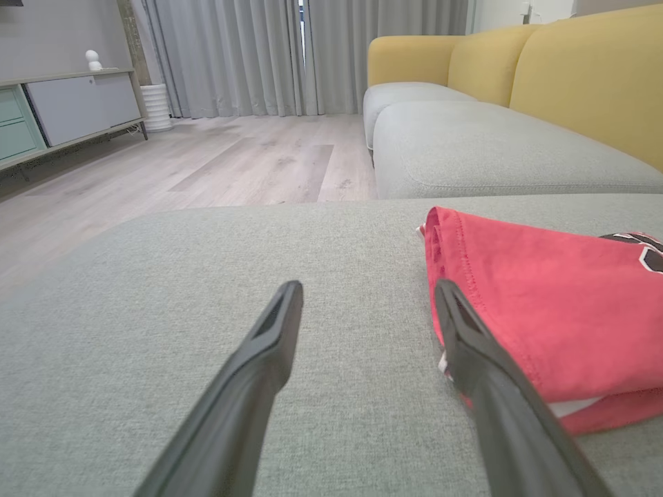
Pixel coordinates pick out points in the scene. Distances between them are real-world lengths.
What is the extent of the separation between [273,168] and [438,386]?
182.7cm

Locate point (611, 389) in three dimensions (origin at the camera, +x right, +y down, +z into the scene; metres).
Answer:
(0.131, 0.066, 0.140)

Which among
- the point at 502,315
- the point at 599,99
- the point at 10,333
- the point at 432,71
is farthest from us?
the point at 432,71

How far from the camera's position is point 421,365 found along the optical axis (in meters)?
0.19

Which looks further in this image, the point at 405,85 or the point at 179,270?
the point at 405,85

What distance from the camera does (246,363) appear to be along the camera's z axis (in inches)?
2.86

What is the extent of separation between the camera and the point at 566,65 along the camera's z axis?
102.8 cm

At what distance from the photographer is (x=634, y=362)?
14.3 centimetres

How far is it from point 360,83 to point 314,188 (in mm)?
2302

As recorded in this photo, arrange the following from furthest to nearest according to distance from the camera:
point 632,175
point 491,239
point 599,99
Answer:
1. point 599,99
2. point 632,175
3. point 491,239

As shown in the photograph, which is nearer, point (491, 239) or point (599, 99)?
point (491, 239)

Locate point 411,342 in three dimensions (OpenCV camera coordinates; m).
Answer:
(0.051, 0.060, 0.209)

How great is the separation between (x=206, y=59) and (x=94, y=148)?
148.6 cm

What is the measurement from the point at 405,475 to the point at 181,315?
18.7 centimetres

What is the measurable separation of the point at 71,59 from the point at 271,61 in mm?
1600

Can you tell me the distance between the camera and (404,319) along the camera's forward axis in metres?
0.23

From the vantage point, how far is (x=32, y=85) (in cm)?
176.9

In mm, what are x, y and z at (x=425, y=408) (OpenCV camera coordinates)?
(50, 86, 172)

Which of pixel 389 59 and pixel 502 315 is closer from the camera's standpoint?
pixel 502 315

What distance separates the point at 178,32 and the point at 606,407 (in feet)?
13.52

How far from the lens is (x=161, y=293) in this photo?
28.4 cm

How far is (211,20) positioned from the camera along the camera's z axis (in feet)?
10.72

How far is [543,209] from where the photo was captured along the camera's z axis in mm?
367
